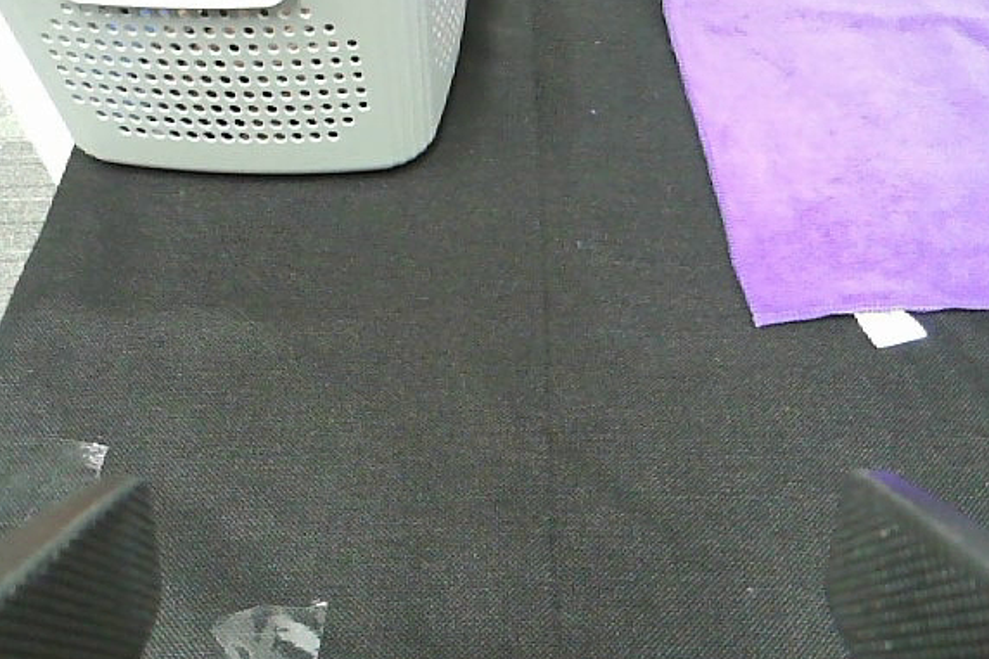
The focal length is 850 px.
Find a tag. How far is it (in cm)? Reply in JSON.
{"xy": [893, 329], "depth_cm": 39.4}
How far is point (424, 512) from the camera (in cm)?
33.8
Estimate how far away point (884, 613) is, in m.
0.108
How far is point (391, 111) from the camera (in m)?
0.428
